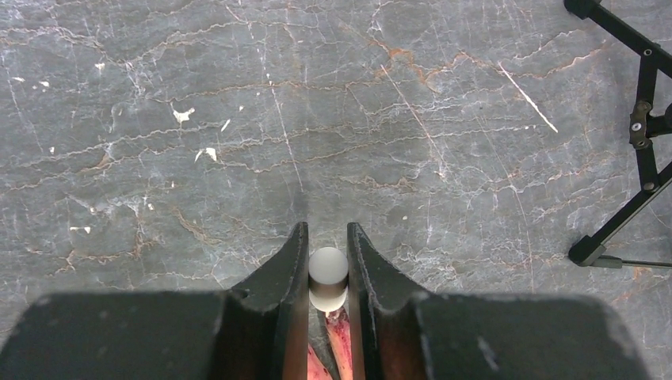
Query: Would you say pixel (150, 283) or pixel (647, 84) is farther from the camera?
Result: pixel (647, 84)
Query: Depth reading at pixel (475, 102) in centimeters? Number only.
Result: 23.3
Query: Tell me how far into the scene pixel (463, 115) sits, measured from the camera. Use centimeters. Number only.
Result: 23.0
